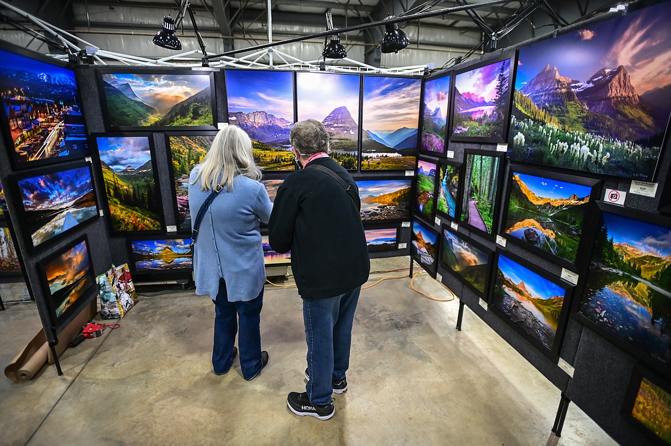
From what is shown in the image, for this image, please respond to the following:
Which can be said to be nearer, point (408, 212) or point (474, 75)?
point (474, 75)

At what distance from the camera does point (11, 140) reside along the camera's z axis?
6.04 ft

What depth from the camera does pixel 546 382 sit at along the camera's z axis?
6.90 ft

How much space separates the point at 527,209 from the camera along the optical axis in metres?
1.80

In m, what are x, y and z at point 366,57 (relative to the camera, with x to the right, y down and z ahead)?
(0.67, -3.59, 7.01)

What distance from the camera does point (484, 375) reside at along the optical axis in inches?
83.9

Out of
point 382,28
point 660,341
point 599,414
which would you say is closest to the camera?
point 660,341

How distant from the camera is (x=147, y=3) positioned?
5.27 m

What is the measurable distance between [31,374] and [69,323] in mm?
363

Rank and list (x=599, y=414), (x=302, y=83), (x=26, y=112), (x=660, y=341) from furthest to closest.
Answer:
(x=302, y=83) → (x=26, y=112) → (x=599, y=414) → (x=660, y=341)

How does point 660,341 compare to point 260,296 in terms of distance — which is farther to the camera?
point 260,296

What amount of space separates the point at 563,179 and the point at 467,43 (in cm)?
664

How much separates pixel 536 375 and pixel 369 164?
220 centimetres

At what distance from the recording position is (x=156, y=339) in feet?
8.09

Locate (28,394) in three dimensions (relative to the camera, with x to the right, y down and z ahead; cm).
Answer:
(-186, 104, 196)

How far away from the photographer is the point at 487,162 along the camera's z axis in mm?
2121

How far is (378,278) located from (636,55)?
105 inches

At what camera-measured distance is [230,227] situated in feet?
5.61

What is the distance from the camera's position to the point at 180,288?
321 centimetres

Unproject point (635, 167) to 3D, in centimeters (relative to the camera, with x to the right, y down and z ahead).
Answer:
(119, -22, 128)

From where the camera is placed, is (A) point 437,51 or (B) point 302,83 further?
(A) point 437,51

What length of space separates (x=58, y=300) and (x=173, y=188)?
1180mm

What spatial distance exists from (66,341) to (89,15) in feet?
18.6
